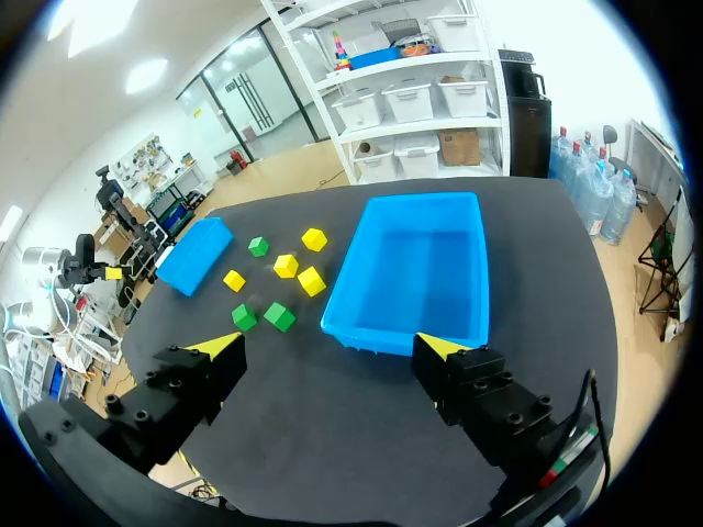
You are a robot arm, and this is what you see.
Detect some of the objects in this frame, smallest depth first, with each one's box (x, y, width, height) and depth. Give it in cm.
1. blue plastic bin: [321, 192, 168, 164]; 33.3 cm
2. green cube: [264, 302, 31, 31]; 33.4 cm
3. yellow cube: [298, 267, 28, 31]; 35.5 cm
4. green cube: [232, 304, 25, 28]; 35.7 cm
5. yellow cube: [274, 255, 25, 24]; 40.2 cm
6. yellow cube: [302, 228, 25, 25]; 42.7 cm
7. yellow cube: [223, 270, 23, 22]; 44.0 cm
8. green cube: [248, 237, 21, 20]; 48.5 cm
9. blue plastic bin: [156, 217, 78, 79]; 50.2 cm
10. white storage bin: [438, 80, 50, 37]; 91.6 cm
11. white storage bin: [382, 79, 52, 44]; 105.9 cm
12. white storage bin: [332, 88, 50, 43]; 123.2 cm
13. cardboard box: [438, 128, 42, 38]; 128.0 cm
14. white storage bin: [394, 134, 46, 45]; 131.4 cm
15. white storage bin: [354, 148, 44, 35]; 149.6 cm

